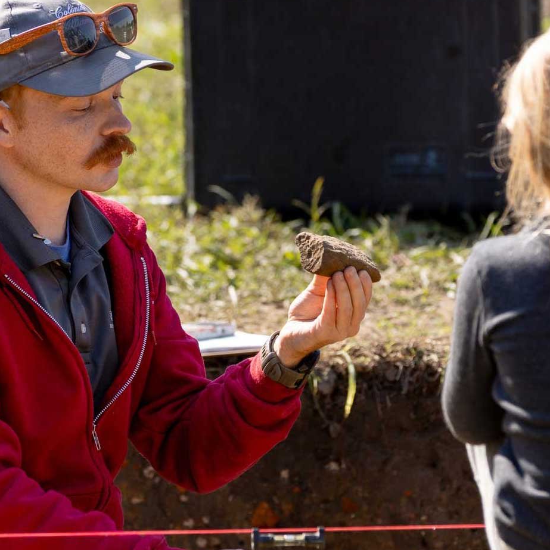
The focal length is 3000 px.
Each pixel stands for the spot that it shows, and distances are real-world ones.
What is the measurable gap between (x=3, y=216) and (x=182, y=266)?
3.91 metres

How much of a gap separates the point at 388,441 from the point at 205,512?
661mm

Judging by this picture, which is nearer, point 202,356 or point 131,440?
point 131,440

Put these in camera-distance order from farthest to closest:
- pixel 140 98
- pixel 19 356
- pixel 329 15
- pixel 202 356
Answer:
pixel 140 98 > pixel 329 15 > pixel 202 356 > pixel 19 356

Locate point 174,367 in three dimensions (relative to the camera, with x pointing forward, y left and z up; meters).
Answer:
(6.79, 0.23, -0.21)

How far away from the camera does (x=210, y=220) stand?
10799 mm

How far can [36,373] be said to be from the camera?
19.7 ft

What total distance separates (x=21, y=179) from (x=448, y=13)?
4.48m

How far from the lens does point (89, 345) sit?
629 centimetres

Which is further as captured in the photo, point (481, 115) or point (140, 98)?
point (140, 98)

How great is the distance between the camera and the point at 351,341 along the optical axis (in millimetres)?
8738

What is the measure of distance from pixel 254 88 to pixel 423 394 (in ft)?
7.08

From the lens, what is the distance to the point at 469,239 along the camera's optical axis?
1051 cm

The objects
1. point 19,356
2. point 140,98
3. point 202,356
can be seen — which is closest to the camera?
point 19,356

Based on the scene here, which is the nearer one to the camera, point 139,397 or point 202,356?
point 139,397

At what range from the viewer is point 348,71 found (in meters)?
10.6

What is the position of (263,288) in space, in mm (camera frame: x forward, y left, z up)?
(9684, 38, -42)

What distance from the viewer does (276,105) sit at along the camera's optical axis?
10.6 meters

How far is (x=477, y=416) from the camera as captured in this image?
207 inches

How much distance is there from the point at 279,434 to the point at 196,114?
4246 millimetres

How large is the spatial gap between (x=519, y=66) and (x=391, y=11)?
5391 mm

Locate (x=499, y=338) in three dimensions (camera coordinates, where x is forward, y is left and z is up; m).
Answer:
(5.02, -0.38, -0.11)

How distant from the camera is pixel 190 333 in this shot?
8.75 metres
